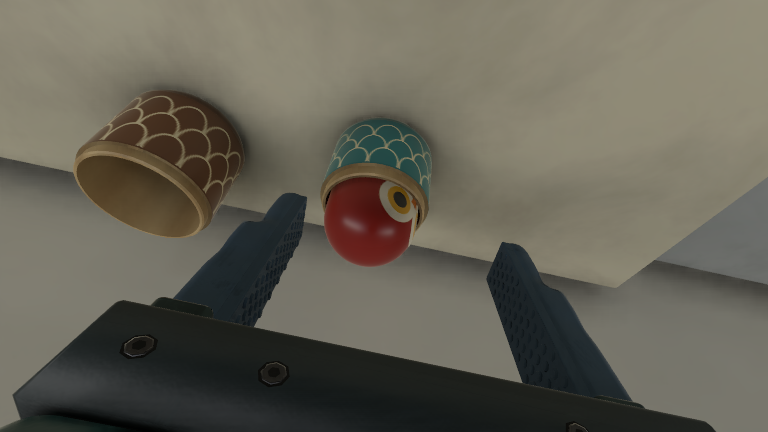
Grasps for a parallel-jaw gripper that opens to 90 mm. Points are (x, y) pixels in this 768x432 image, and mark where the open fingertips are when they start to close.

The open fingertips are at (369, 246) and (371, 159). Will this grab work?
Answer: Yes

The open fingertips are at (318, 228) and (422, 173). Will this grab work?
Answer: Yes

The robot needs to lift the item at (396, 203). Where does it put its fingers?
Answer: [[311, 192], [433, 225]]

